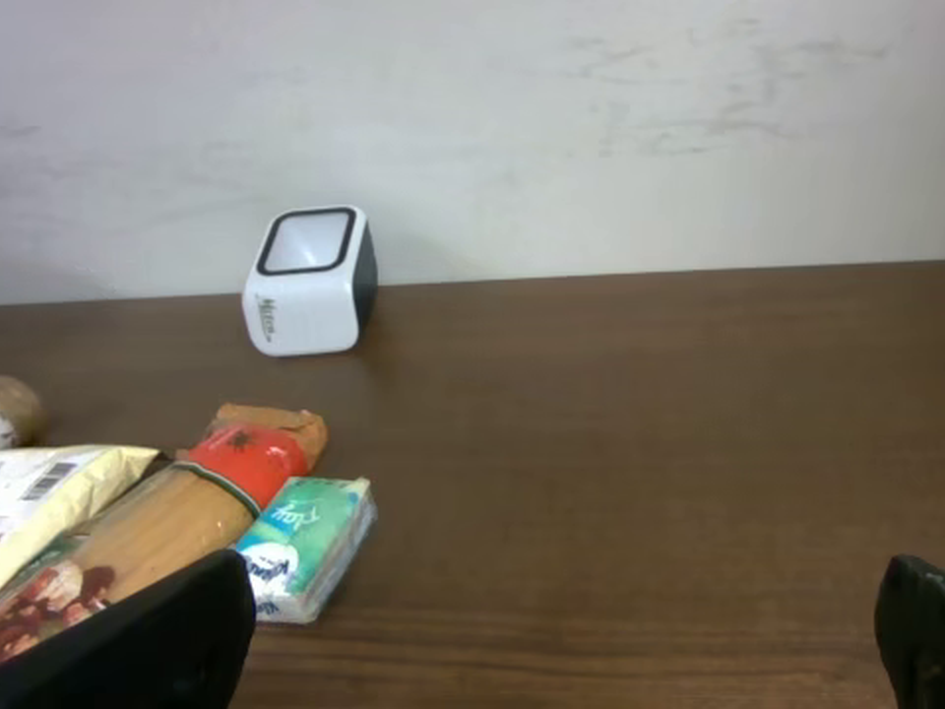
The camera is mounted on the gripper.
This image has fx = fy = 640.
(1) side-to-side offset of the teal packet seen at (298, 544) from fingertips
[A] 0.13 m to the left [B] 0.13 m to the right
Solution: A
(2) I need the approach-axis distance from the fingertips to the teal packet seen at (298, 544).
[A] 0.10 m [B] 0.17 m
Solution: B
